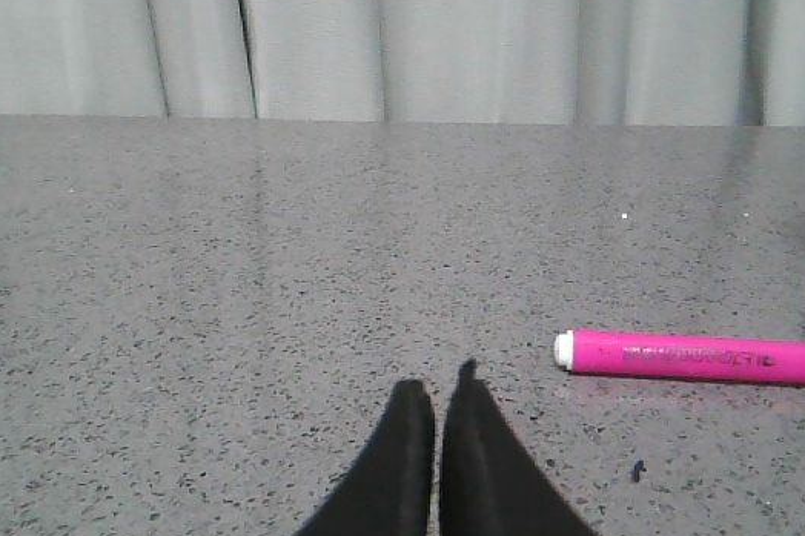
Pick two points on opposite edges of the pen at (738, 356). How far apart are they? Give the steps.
Physical span ~ 1.6 cm
Edge pixels: (737, 381), (740, 338)
Span in pixels = sqrt((740 - 737)**2 + (381 - 338)**2) = 43 px
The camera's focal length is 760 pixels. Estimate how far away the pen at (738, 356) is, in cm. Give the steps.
Distance = focal length * physical span / span in pixels = 760 * 1.6 / 43 = 28.3 cm
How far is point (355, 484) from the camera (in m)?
0.082
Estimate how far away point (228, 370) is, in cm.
29.0
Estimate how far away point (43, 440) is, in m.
0.253
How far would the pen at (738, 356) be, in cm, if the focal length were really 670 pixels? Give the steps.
Distance = focal length * physical span / span in pixels = 670 * 1.6 / 43 = 24.9 cm
